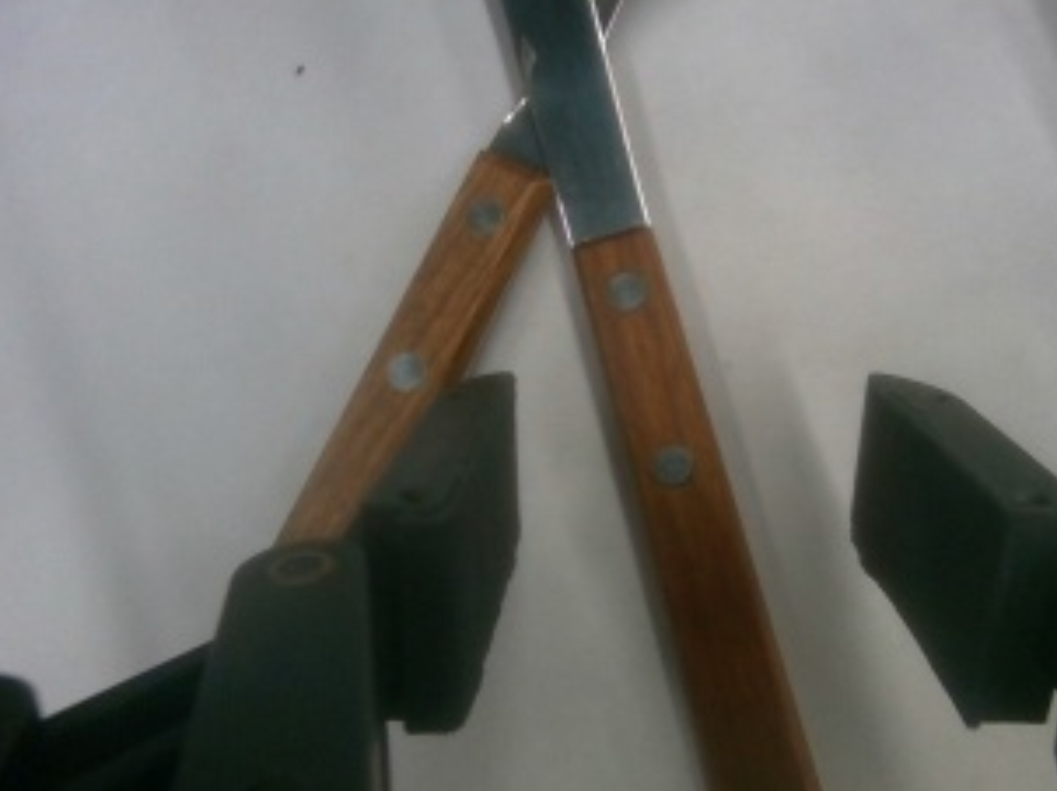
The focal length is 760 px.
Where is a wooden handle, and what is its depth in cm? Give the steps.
Location: (747, 719)
Opposite edges: (649, 533), (737, 509)
Size in the image = sqrt((737 - 649)^2 + (533 - 509)^2) = 91 px
Real size ≈ 1.4 cm
Depth = focal length * real size / size in the image = 760 * 1.4 / 91 = 11.7 cm
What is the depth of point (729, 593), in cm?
11.3
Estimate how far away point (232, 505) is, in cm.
12.5
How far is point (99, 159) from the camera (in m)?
0.132
